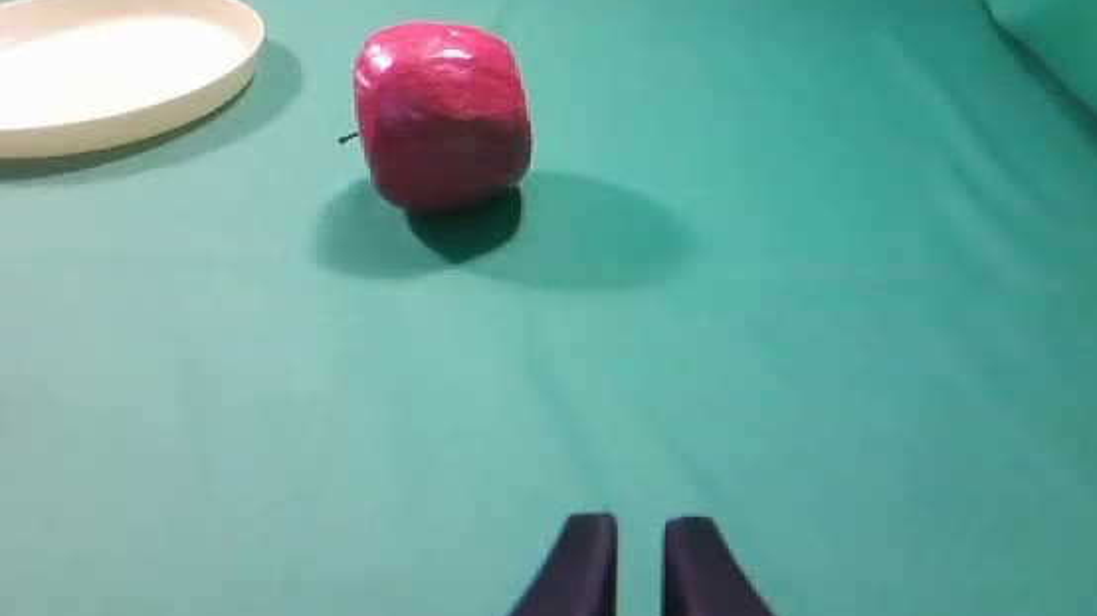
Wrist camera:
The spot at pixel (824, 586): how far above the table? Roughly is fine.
It's 0 mm up.
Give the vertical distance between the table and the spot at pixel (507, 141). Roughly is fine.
It's 49 mm up.
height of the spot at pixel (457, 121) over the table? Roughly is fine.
It's 63 mm up.
